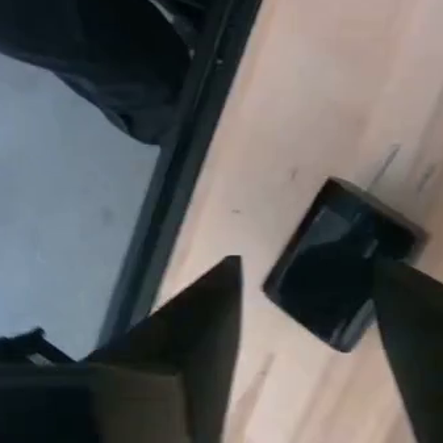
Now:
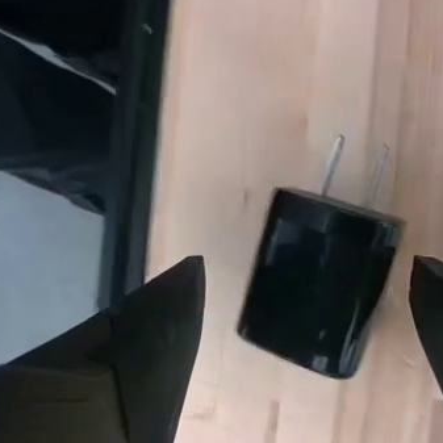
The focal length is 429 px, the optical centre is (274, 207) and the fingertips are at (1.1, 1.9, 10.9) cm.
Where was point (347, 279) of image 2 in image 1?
[368, 272]
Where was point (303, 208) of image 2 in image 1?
[345, 200]
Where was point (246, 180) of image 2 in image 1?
[298, 161]
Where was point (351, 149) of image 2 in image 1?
[401, 159]
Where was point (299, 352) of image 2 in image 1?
[317, 325]
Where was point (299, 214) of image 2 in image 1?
[340, 205]
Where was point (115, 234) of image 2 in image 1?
[165, 177]
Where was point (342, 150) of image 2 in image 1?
[394, 158]
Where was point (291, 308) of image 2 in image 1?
[312, 283]
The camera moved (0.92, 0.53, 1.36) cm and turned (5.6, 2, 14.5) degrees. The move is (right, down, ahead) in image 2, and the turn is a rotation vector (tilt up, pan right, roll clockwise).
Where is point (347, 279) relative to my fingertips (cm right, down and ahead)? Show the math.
In image 1: (368, 272)
Lens distortion: small
With the camera's turn undone = (368, 272) rotated by (-5.6, -2, -14.5) degrees = (373, 290)
Disparity in x = 373 - 347 = 26 px
Pixels from centre = 373 - 274 = 99 px
Depth = (focal length * move right - pixels from centre * move ahead) / disparity = (429 * 0.92 - 99 * 1.36) / 26 = (394.68 - 134.64) / 26 = 260.04 / 26 = 10.0 cm
Right of the camera = (x - centre x) * depth / focal length = (347 - 274) * 10.0 / 429 = 1.7 cm
Down from the camera = (y - centre y) * depth / focal length = (279 - 207) * 10.0 / 429 = 1.7 cm
From the fingertips = (right, down, depth) - fingertips = (1.7, 1.7, 10.0) - (1.1, 1.9, 10.9) = (0.6, -0.2, -0.9) cm
Between the fingers? yes
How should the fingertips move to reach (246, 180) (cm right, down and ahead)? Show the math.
In image 1: (298, 161)
Lens distortion: small
With the camera's turn undone = (298, 161) rotated by (-5.6, -2, -14.5) degrees = (276, 200)
Disparity in x = 276 - 246 = 30 px
Pixels from centre = 276 - 274 = 2 px
Depth = (focal length * move right - pixels from centre * move ahead) / disparity = (429 * 0.92 - 2 * 1.36) / 30 = (394.68 - 2.72) / 30 = 391.96 / 30 = 13.1 cm
Right of the camera = (x - centre x) * depth / focal length = (246 - 274) * 13.1 / 429 = -0.9 cm
Down from the camera = (y - centre y) * depth / focal length = (180 - 207) * 13.1 / 429 = -0.8 cm
From the fingertips = (right, down, depth) - fingertips = (-0.9, -0.8, 13.1) - (1.1, 1.9, 10.9) = (-2.0, -2.7, 2.2) cm
Between the fingers? no
